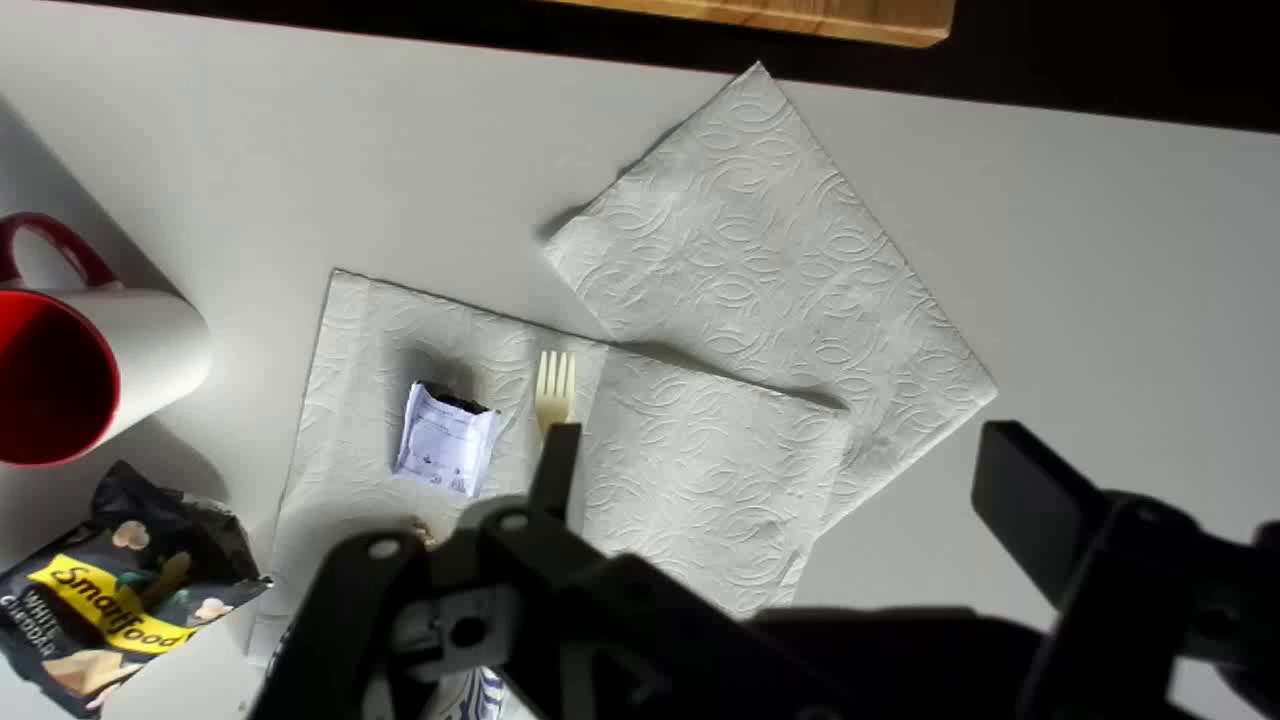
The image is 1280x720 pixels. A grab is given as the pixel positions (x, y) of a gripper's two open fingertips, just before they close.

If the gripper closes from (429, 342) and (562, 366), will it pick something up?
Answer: No

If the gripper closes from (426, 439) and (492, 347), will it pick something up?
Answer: No

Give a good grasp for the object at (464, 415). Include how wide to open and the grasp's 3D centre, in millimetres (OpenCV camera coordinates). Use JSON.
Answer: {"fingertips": [[396, 408], [510, 435]], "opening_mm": 75, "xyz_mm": [-124, 38, 479]}

